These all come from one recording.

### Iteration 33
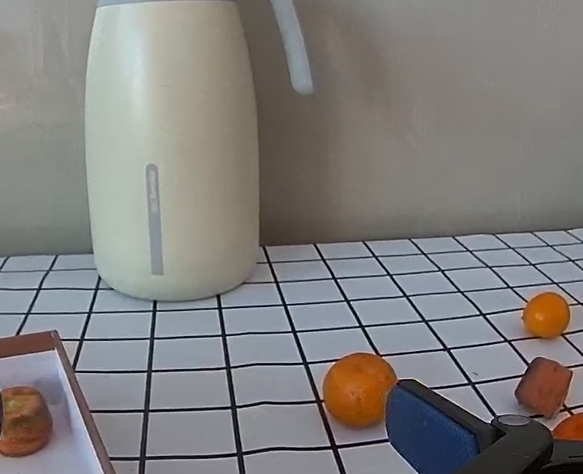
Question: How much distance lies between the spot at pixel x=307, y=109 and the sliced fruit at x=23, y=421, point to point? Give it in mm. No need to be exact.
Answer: 384 millimetres

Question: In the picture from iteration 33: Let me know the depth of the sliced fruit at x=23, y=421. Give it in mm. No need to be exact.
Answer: 245 millimetres


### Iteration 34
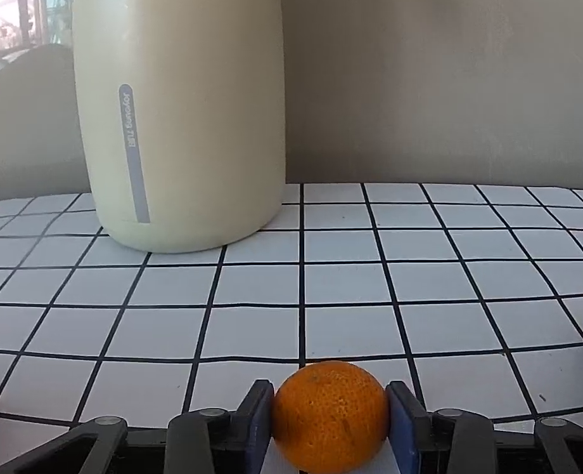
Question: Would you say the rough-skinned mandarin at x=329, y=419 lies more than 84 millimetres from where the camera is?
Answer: Yes

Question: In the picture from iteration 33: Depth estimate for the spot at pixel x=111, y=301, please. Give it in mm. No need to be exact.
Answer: 422 millimetres

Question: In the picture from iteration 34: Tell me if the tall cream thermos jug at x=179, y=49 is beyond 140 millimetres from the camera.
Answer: Yes


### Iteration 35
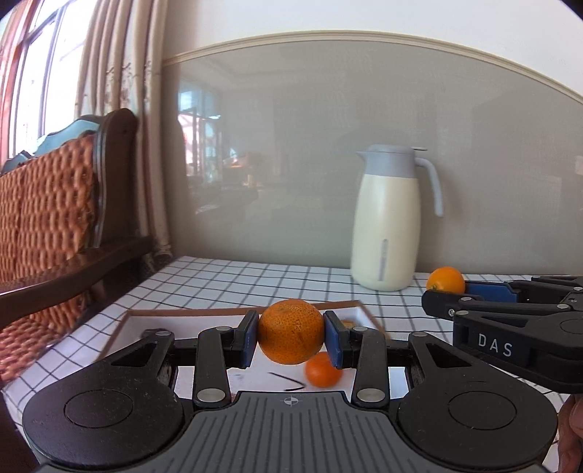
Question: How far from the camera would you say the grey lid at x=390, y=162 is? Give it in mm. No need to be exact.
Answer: 438 millimetres


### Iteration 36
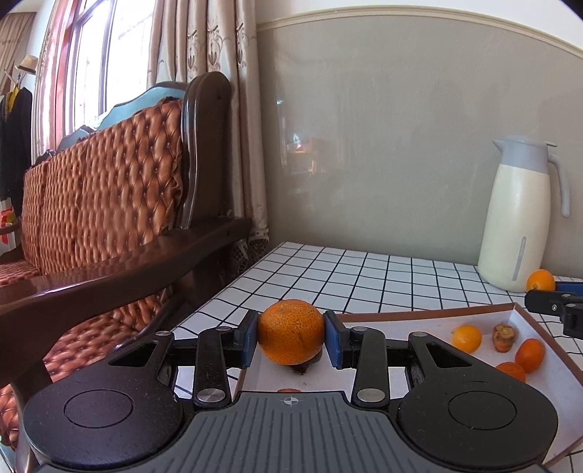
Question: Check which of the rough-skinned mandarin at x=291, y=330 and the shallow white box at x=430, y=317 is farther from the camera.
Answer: The shallow white box


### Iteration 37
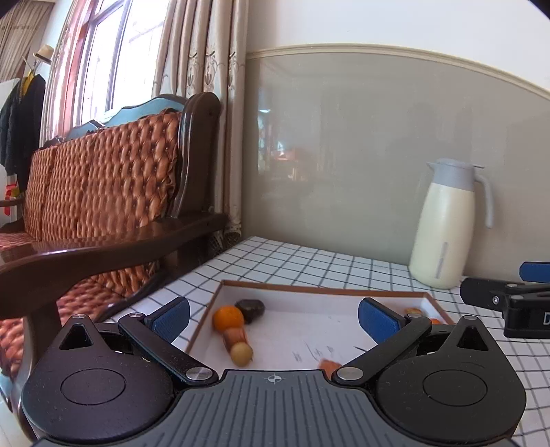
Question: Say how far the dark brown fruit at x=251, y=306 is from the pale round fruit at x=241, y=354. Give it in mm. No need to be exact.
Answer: 86 millimetres

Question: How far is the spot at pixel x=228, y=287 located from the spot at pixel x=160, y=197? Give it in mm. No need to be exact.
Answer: 354 millimetres

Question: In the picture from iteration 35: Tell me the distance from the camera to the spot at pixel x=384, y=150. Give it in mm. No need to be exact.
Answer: 437 millimetres


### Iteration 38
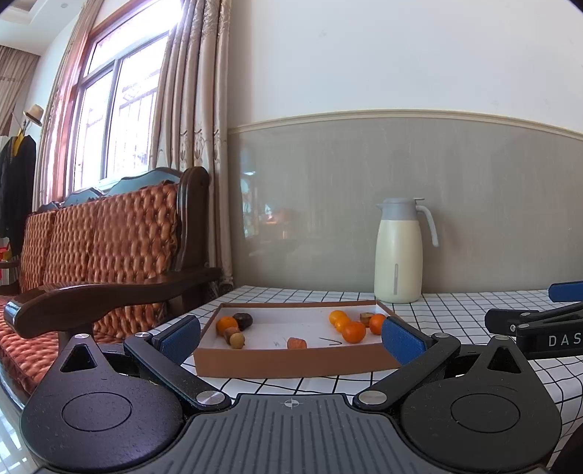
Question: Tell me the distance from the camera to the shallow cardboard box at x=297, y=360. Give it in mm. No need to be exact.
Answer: 342 millimetres

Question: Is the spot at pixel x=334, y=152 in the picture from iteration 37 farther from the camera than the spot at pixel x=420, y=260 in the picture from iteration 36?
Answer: Yes

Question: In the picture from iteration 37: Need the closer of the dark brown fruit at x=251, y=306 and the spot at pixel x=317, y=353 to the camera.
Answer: The spot at pixel x=317, y=353

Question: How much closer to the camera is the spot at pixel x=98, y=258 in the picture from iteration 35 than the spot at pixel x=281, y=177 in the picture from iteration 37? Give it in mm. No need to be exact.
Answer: 249 millimetres

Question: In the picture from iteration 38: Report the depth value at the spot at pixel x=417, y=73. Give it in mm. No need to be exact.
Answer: 757 millimetres

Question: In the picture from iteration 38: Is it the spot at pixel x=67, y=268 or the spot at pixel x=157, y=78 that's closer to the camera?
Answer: The spot at pixel x=67, y=268

